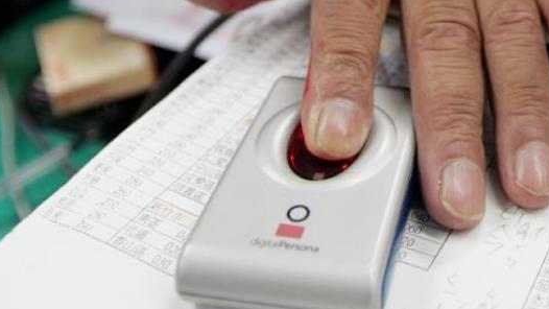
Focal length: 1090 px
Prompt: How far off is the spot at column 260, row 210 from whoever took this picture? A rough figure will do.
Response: 27 centimeters

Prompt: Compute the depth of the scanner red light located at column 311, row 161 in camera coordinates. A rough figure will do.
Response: 29 centimeters

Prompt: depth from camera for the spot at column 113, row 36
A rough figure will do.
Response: 46 centimeters

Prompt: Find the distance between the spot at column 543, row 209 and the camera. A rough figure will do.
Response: 30 centimeters

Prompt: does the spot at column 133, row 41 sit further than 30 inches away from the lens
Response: No

